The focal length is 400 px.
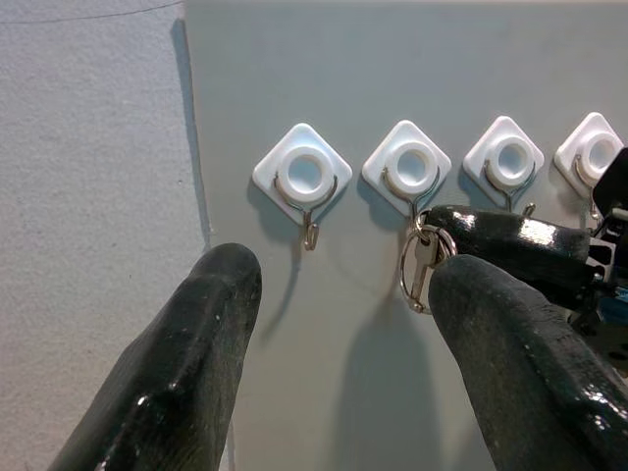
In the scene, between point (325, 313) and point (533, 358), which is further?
point (325, 313)

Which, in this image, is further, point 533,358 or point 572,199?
point 572,199

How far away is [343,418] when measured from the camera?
0.218m

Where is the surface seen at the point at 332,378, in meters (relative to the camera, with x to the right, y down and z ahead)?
(0.009, 0.076, 0.214)

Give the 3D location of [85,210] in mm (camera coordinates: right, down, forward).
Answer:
(-107, -11, 186)

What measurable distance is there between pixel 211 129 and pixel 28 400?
15.6 centimetres

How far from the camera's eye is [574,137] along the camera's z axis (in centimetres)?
21.8

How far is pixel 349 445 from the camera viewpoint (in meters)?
0.220

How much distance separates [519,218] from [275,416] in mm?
154

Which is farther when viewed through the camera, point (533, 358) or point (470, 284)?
point (470, 284)

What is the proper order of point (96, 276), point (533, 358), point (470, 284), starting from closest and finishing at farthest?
1. point (533, 358)
2. point (470, 284)
3. point (96, 276)

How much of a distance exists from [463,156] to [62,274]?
20.6 centimetres

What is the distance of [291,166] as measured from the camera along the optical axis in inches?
7.39

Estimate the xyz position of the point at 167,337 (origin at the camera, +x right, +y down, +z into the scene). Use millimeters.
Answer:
(-23, 16, 63)

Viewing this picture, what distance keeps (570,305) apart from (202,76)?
180 millimetres

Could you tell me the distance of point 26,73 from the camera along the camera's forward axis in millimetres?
176

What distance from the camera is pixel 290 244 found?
0.660 feet

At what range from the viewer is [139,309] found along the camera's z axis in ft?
0.640

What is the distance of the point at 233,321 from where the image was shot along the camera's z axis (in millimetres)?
77

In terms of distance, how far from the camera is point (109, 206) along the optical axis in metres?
0.187

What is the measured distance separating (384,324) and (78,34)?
201 millimetres

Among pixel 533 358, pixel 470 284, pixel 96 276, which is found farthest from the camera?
pixel 96 276
